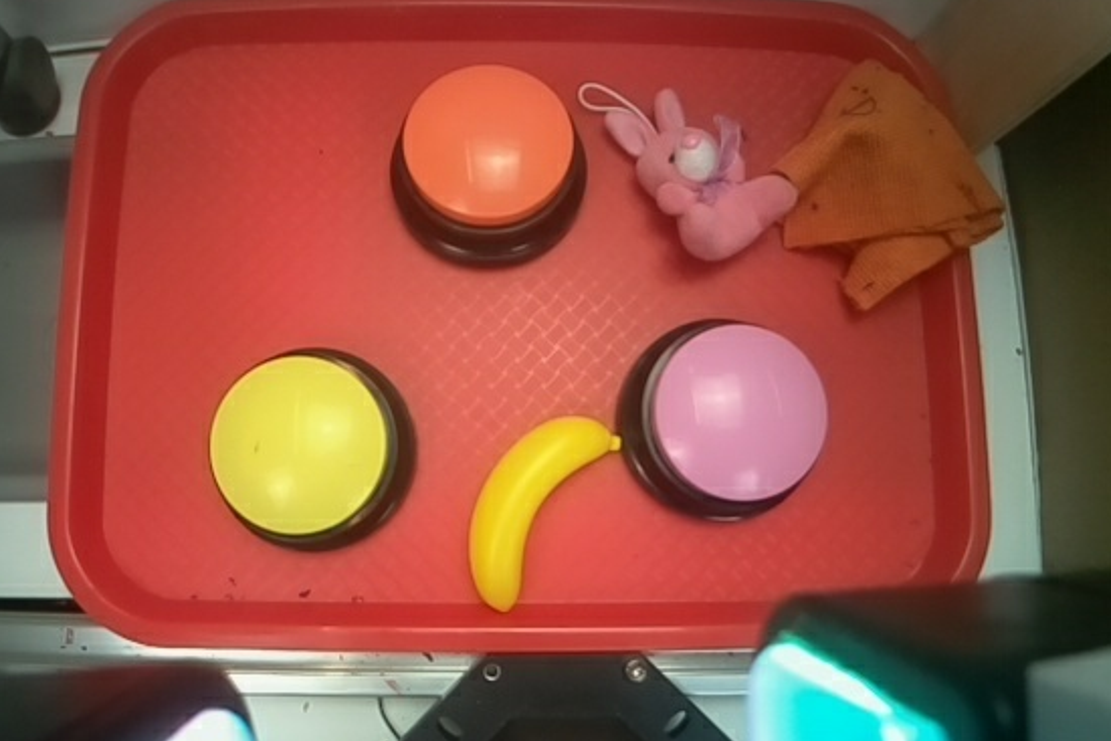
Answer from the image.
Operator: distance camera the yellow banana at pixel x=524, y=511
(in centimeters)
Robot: 27.8
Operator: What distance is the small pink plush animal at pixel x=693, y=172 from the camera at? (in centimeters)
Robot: 27.1
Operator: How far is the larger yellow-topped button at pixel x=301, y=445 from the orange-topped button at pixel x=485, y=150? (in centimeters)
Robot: 14.2
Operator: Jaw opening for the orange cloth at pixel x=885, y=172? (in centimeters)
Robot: 7.9
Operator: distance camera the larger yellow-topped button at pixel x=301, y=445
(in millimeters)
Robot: 259
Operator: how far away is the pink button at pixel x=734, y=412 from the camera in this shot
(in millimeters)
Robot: 262
